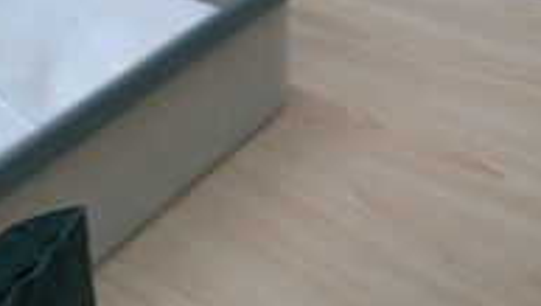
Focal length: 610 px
Are the camera and the point at (368,80) separated by more than 20in? (Y/N)
=> N
Are the camera and the basket @ (119,164) separated by more than 4in? (Y/N)
=> Y
Are the camera and the point at (12,197) separated by more than 4.6in? (Y/N)
=> Y
Are the camera and the point at (15,290) separated by more than 2.2in? (Y/N)
=> Y
